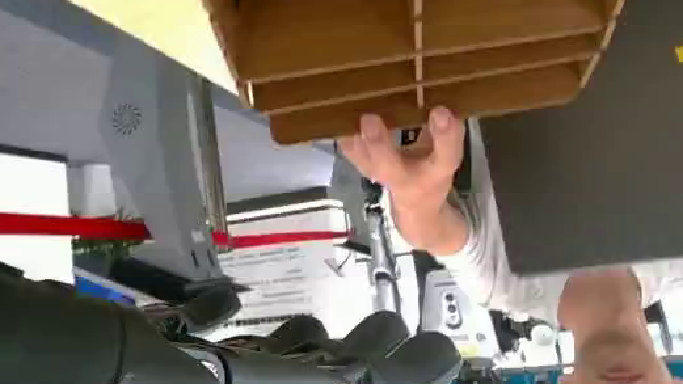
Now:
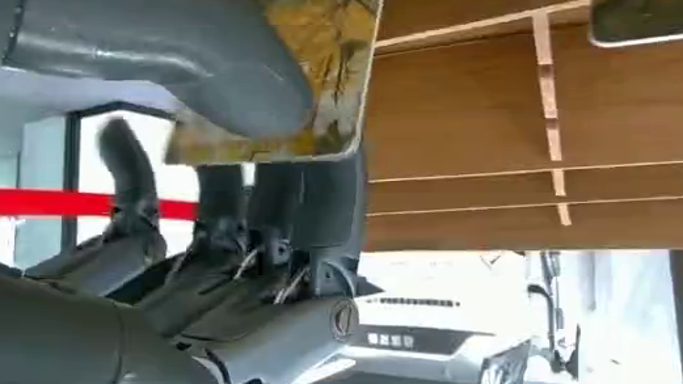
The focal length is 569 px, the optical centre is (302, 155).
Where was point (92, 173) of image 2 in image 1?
out of view
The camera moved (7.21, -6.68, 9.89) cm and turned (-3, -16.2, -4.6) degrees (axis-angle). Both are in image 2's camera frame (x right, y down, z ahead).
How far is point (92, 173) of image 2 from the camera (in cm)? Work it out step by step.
Match in image 1: out of view, so can't triangulate
Depth by eye: about 353.8 cm
